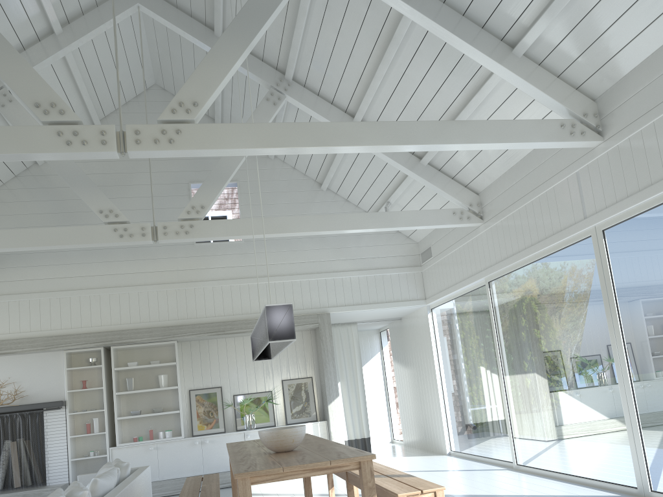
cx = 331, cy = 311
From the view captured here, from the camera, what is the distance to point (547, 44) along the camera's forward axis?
479cm

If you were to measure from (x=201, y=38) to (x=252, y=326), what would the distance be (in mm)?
3966

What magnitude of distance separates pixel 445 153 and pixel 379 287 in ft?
9.45

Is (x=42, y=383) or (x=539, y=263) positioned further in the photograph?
(x=42, y=383)

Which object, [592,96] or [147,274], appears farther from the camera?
[147,274]

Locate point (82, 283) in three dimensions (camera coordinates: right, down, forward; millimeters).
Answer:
(-3648, -410, 8363)

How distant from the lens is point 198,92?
433 centimetres

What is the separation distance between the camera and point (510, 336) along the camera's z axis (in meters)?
6.88

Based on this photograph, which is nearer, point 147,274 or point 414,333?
point 147,274

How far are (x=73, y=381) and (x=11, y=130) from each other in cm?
529

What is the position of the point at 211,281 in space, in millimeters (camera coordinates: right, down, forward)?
(-1835, -457, 8719)

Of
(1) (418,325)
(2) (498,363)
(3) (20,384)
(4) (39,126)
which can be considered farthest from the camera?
(1) (418,325)

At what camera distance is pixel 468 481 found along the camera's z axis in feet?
21.5

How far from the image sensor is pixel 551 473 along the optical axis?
6240 millimetres

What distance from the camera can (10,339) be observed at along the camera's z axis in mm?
8038

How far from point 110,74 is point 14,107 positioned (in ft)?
6.74

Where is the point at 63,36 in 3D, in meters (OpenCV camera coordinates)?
(-3.08, -3.16, 6.56)

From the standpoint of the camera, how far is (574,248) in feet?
18.2

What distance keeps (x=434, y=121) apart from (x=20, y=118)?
15.2 ft

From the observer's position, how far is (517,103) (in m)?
5.56

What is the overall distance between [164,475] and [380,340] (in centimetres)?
563

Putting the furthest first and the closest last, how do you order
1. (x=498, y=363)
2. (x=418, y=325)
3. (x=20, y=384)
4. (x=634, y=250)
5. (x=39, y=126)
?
(x=418, y=325) > (x=20, y=384) > (x=498, y=363) > (x=634, y=250) > (x=39, y=126)

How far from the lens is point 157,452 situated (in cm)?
825
